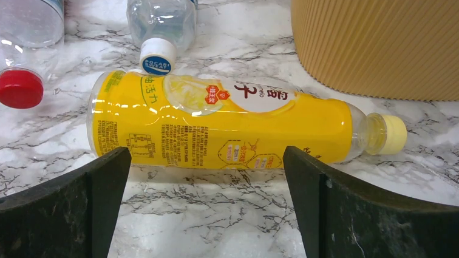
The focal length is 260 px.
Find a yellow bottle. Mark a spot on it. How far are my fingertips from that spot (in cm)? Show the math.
Where the fingertips would meet: pixel (204, 151), depth ≈ 14.9 cm
Yellow bottle: pixel (224, 123), depth ≈ 16.4 cm
Ahead = object depth − fingertip depth = 16.4 − 14.9 = 1.5 cm
Right of the fingertips ≈ 1.2 cm
Down from the fingertips ≈ -1.5 cm
Distance = √(ahead² + right² + down²) = √(1.5² + 1.2² + (-1.5)²) = 2.4 cm
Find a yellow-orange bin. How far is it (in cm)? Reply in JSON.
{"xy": [383, 32], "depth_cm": 18.5}
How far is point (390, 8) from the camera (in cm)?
16.9
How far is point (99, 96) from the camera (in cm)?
16.3
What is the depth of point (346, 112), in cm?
17.8
